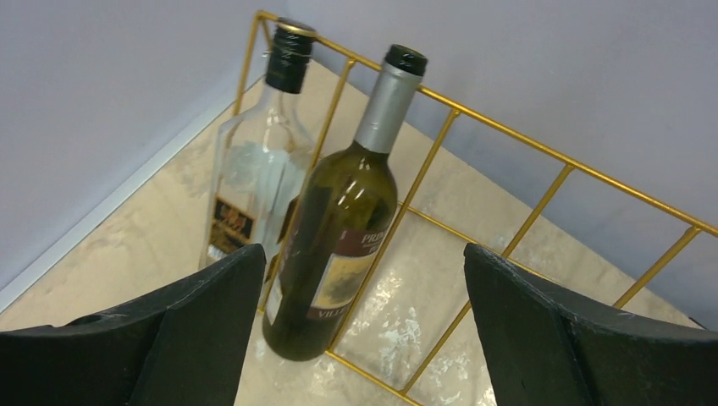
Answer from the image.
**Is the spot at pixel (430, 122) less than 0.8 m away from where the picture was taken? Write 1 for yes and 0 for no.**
1

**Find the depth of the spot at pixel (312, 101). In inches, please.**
20 in.

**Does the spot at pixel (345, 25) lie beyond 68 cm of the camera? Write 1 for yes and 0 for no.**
0

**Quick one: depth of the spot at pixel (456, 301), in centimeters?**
Its depth is about 41 cm.

